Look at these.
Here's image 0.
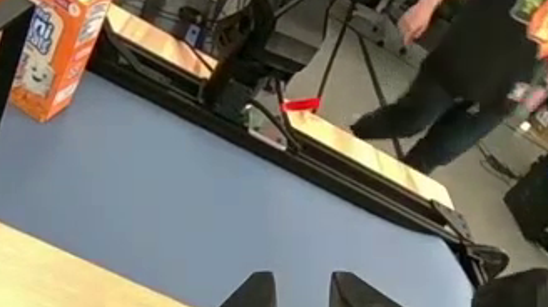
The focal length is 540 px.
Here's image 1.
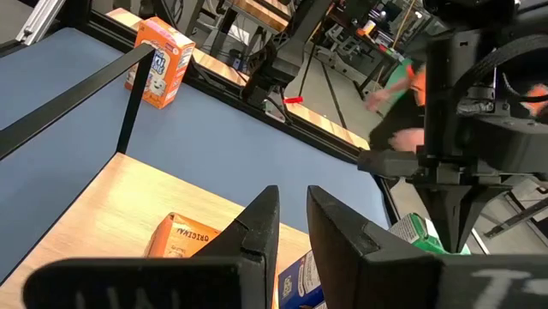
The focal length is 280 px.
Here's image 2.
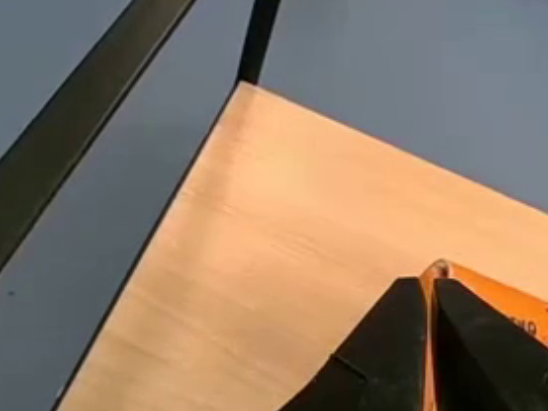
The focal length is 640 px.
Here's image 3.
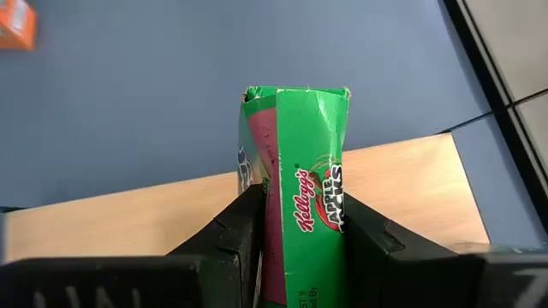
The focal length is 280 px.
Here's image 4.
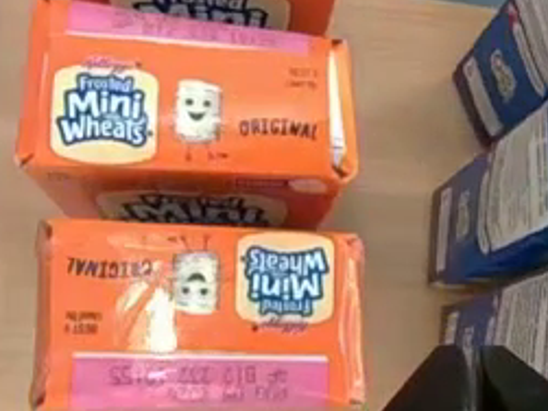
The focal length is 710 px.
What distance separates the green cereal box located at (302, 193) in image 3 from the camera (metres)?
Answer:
roughly 0.082 m
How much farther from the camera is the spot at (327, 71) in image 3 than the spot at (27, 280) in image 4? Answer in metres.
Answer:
0.048 m
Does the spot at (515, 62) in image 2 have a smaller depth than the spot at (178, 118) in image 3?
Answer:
nope
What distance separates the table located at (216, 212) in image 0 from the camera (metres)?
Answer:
roughly 0.510 m
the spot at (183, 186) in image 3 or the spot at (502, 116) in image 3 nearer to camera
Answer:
the spot at (183, 186) in image 3
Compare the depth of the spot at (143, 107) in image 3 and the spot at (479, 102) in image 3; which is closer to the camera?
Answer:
the spot at (143, 107) in image 3
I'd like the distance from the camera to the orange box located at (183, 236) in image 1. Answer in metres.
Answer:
roughly 0.147 m
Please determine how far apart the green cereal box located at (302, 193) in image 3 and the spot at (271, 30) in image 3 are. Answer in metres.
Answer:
roughly 0.298 m
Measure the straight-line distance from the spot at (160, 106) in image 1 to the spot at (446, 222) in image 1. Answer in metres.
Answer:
roughly 0.439 m
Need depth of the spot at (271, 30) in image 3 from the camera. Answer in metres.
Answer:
roughly 0.334 m
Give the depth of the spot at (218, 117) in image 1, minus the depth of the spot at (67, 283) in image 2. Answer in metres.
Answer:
0.262 m
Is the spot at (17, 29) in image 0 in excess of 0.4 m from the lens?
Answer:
nope
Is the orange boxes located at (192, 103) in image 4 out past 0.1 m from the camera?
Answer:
yep
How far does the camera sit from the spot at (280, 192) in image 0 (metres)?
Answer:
roughly 0.600 m
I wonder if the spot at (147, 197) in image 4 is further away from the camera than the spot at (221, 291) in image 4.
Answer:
yep
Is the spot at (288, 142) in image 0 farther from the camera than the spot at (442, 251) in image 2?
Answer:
yep
